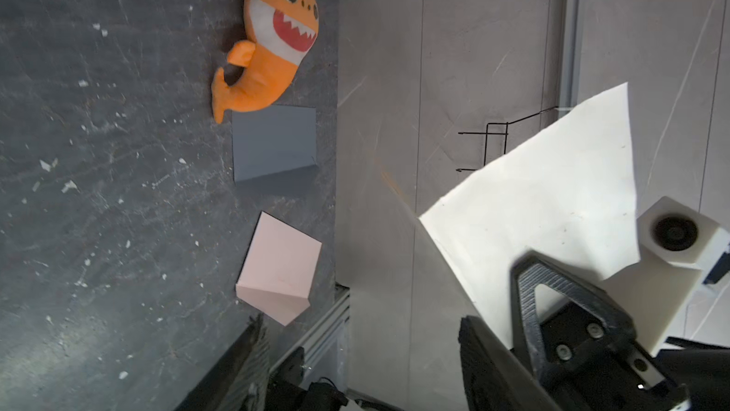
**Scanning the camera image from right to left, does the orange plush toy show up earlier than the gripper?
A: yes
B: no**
B: no

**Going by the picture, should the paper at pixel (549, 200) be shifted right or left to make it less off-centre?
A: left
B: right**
A: left

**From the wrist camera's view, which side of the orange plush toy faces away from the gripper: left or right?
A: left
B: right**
A: left

